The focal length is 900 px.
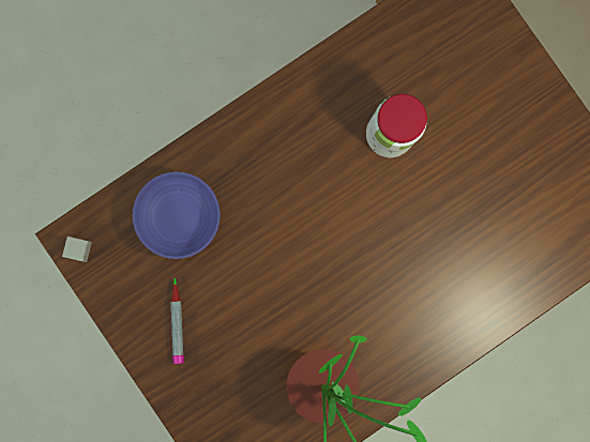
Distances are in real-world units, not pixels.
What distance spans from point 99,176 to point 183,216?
875mm

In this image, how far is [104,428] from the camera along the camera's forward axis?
2.08m

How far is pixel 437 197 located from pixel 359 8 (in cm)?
97.5

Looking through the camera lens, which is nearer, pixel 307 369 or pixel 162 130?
pixel 307 369

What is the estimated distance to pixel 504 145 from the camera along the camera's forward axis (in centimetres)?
133.3

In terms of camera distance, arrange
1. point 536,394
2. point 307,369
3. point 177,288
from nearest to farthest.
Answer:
point 307,369 → point 177,288 → point 536,394

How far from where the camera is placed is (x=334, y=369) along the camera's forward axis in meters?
1.21

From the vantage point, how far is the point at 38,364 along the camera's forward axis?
2084mm

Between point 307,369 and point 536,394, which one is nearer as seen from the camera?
point 307,369

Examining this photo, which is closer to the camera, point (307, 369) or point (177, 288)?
point (307, 369)

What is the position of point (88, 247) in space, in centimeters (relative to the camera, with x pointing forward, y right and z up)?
(128.7, -29.5, -3.8)

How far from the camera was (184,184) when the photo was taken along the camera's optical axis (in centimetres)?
130.0

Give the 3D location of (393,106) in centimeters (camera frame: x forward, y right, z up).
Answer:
(120.0, 13.0, 15.2)

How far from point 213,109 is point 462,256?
98.5 centimetres

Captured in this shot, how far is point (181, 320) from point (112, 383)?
2.857 feet

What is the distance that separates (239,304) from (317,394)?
0.601ft

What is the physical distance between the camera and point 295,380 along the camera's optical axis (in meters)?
1.21

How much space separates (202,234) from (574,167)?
55.4 centimetres

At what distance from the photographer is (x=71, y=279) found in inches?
51.09

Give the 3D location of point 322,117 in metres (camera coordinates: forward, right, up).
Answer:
(1.328, 0.041, 0.152)

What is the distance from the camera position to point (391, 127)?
1198 mm

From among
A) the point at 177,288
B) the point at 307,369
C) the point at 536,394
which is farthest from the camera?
the point at 536,394

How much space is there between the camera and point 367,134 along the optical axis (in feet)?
4.27
